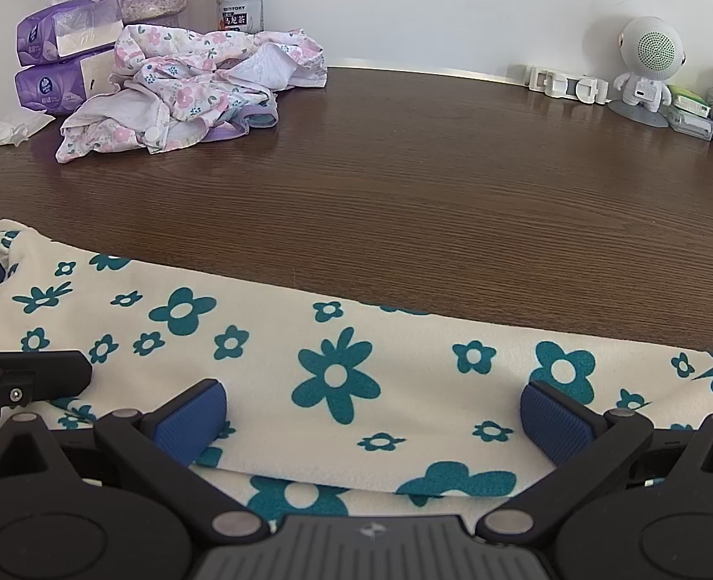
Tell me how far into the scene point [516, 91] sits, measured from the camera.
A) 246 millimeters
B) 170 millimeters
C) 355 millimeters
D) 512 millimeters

D

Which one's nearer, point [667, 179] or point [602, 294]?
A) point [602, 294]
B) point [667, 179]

A

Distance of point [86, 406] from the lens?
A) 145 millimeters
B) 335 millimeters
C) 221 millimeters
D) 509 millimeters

A

